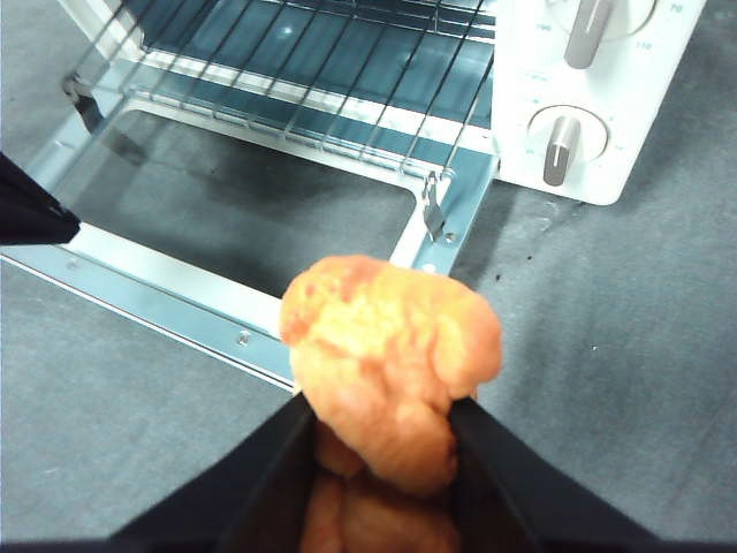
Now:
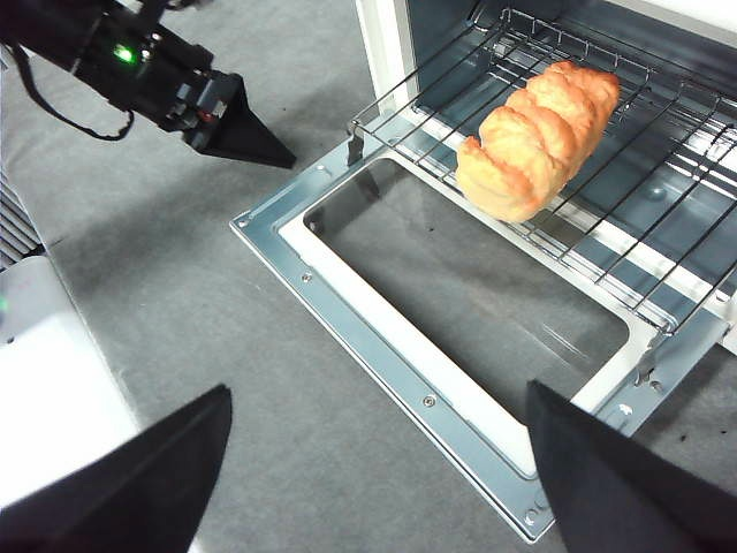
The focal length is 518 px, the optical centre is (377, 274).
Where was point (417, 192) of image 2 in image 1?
[188, 138]
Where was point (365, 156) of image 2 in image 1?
[106, 114]
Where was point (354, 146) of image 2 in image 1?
[84, 108]
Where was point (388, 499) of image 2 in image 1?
hidden
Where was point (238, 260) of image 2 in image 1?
[8, 280]
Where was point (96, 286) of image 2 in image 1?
out of view
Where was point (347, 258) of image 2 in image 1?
[130, 232]
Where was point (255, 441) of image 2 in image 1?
[87, 460]
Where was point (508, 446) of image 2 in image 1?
hidden
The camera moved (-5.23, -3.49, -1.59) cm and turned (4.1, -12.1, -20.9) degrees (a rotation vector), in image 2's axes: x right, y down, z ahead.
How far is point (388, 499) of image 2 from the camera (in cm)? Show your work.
In image 1: hidden, so can't triangulate
Depth by eye ≈ 30.7 cm
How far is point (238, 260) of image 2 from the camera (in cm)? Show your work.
In image 1: (8, 280)
Lens distortion: small
With the camera's turn undone = (8, 280) rotated by (-4.1, 12.1, 20.9) degrees = (165, 215)
Parallax in x = 165 − 238 = -73 px
Pixels from centre = 165 − 377 = -212 px
Depth = (focal length × move right − pixels from centre × move ahead) / parallax = (518 × (-5.23) − (-212) × (-1.59)) / (-73) = (-2709.14 − 337.08) / (-73) = -3046.22 / (-73) = 41.7 cm
